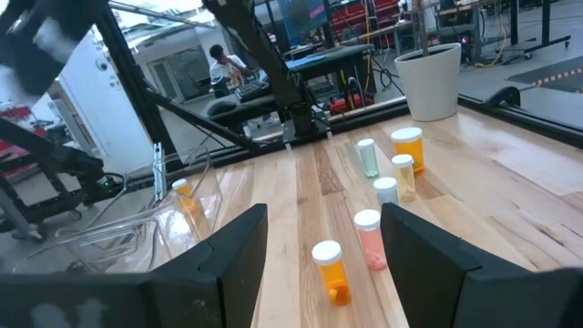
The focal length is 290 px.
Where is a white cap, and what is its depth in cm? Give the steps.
Position in the image: (326, 251)
Endpoints: (312, 256), (340, 249)
Size in pixels = √((340 - 312)² + (256 - 249)²) = 29 px
Physical size ≈ 2.9 cm
Depth = focal length · physical size / size in pixels = 290 · 2.9 / 29 = 29.0 cm
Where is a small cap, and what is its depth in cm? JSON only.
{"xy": [383, 186], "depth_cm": 38.1}
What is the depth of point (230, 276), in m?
0.07
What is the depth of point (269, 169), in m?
0.78
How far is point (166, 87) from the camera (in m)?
4.44
